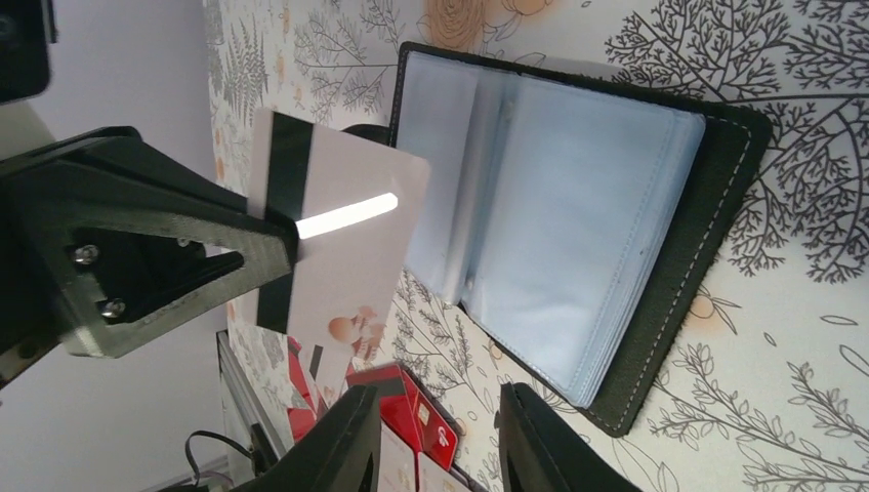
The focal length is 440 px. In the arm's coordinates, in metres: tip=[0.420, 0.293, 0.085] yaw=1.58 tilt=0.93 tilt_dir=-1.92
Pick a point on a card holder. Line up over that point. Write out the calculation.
Card holder: pixel (556, 200)
Where the gripper would land: (612, 338)
Offset right in the picture ≈ -0.022 m
Offset up in the picture ≈ 0.041 m
Picture right, in the arm's axes = (cos(yaw), sin(yaw)) = (cos(1.58), sin(1.58)) = (-0.009, 1.000)
Picture up, in the arm's axes = (-sin(yaw), cos(yaw)) = (-1.000, -0.009)
Move = offset right × picture right + offset up × picture up = -0.022 × (-0.009, 1.000) + 0.041 × (-1.000, -0.009) = (-0.041, -0.022) m
Target = tip + move = (0.420, 0.293) + (-0.041, -0.022) = (0.379, 0.271) m
Length of the move = √((-0.041)² + (-0.022)²) = 0.047 m
Already lined up (within 0.02 m)? 0.047 ≥ 0.02, so no
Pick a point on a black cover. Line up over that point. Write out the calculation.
Black cover: pixel (737, 133)
Where the gripper would land: (612, 338)
Offset right in the picture ≈ 0.029 m
Offset up in the picture ≈ 0.059 m
Picture right, in the arm's axes = (cos(yaw), sin(yaw)) = (cos(1.58), sin(1.58)) = (-0.009, 1.000)
Picture up, in the arm's axes = (-sin(yaw), cos(yaw)) = (-1.000, -0.009)
Move = offset right × picture right + offset up × picture up = 0.029 × (-0.009, 1.000) + 0.059 × (-1.000, -0.009) = (-0.059, 0.028) m
Target = tip + move = (0.420, 0.293) + (-0.059, 0.028) = (0.361, 0.321) m
Length of the move = √((-0.059)² + 0.028²) = 0.065 m
Already lined up (within 0.02 m)? 0.065 ≥ 0.02, so no
